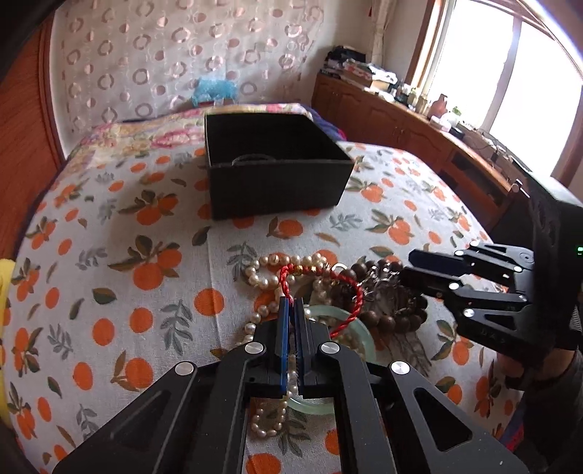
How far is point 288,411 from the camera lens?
0.11m

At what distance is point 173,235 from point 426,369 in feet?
0.78

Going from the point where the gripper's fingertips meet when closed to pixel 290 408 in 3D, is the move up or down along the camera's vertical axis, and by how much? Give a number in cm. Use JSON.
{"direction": "down", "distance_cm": 6.1}

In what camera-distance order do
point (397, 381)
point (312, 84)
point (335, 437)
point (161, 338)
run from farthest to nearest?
1. point (312, 84)
2. point (161, 338)
3. point (335, 437)
4. point (397, 381)

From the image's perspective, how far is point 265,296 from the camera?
15.6 cm

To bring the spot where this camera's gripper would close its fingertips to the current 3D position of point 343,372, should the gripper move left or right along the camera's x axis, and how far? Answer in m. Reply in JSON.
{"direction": "right", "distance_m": 0.017}

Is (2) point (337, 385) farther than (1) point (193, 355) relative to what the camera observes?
No

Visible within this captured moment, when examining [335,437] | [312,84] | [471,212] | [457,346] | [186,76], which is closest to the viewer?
[335,437]

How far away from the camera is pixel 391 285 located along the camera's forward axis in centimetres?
16.7

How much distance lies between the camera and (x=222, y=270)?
0.16m

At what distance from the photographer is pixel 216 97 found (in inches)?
58.35

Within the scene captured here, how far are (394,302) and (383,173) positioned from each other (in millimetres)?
226

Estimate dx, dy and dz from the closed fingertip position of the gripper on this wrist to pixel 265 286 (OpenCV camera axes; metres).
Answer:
(-0.018, -0.008, 0.026)

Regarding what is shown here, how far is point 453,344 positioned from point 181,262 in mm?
247

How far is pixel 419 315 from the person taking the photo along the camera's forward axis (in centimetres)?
15.3

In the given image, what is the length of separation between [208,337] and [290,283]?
0.233 ft

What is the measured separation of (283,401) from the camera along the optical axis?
0.352 feet

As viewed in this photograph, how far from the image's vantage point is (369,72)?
1.22 metres

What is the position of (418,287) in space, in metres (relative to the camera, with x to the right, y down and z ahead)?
(0.101, 0.031, 0.157)

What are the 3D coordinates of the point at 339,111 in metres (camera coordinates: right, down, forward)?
(0.420, -1.197, 1.667)

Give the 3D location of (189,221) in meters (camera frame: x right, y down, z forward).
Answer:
(-0.091, -0.024, 0.185)

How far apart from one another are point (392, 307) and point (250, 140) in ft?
0.79

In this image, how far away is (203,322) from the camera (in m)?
0.14

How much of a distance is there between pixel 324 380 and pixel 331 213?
181mm

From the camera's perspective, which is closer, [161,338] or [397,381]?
[397,381]

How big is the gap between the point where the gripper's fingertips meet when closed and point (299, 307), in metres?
0.02
